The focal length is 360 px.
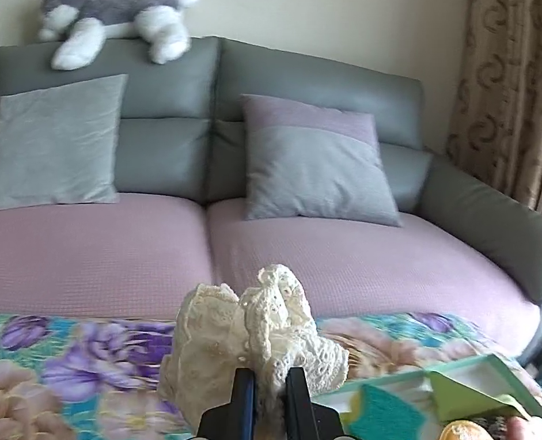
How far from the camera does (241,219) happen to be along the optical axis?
2.759 feet

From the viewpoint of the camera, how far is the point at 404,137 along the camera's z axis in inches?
47.79

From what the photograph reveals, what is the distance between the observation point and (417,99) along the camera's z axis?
1.25m

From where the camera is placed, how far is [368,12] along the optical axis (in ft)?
4.15

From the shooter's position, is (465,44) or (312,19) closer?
(312,19)

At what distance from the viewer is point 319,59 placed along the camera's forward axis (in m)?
1.14

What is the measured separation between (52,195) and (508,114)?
150.2 cm

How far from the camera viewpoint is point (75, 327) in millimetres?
381

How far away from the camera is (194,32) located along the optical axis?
3.688 feet

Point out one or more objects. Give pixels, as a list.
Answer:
- lace cloth (251, 337)

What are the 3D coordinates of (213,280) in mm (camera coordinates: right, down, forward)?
(-101, 106, 611)

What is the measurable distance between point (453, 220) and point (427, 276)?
45.4 cm

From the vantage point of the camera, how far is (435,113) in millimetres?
1527

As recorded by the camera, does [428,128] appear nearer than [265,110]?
No

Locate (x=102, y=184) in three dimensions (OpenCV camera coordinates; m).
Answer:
(-0.401, -0.100, 0.787)

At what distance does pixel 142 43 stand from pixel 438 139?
136.1cm

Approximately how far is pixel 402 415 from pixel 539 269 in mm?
749

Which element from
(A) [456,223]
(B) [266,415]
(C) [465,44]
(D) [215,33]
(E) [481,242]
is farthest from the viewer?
(C) [465,44]
